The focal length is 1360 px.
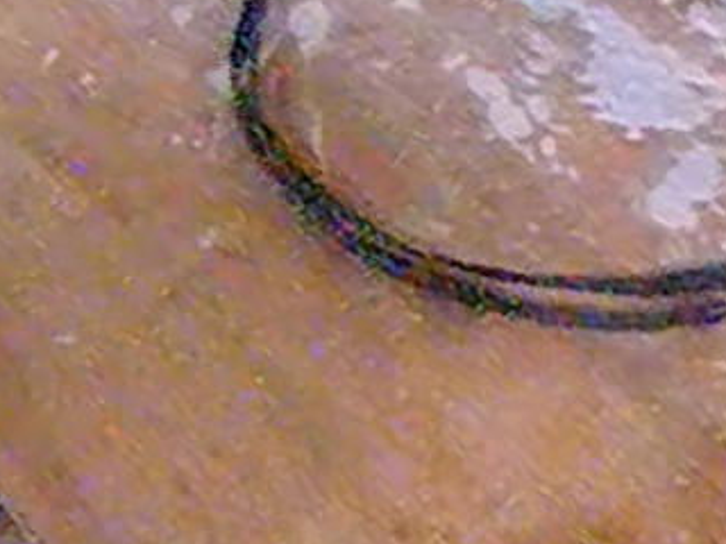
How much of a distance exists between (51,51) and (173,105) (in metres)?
0.06

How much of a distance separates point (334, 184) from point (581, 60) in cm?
10.3

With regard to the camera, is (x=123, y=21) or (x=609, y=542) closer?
(x=609, y=542)

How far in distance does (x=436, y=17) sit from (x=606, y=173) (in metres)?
0.10

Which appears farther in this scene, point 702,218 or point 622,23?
point 622,23

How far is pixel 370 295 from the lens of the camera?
44.5 cm

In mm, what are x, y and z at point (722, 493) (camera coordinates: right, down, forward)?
(104, 64, 395)

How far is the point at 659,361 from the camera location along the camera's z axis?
418 millimetres

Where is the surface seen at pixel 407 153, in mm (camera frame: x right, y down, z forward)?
(16, -42, 477)

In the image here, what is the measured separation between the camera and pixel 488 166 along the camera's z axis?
47.0 centimetres

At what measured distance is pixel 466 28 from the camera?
1.671 ft

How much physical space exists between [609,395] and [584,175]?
8.5 cm

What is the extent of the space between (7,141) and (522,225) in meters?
0.19

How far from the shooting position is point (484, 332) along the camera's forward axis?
1.414ft

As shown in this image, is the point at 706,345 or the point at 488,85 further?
the point at 488,85

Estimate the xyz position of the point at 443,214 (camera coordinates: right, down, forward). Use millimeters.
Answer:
(27, -20, 460)

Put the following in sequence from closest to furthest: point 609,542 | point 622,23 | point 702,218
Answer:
1. point 609,542
2. point 702,218
3. point 622,23

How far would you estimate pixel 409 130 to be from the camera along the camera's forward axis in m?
0.48

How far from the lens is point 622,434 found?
405 mm

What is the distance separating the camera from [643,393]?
0.41 m

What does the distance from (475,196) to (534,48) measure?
0.07m

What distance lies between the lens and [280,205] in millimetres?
473

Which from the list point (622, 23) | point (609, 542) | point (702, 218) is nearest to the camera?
point (609, 542)
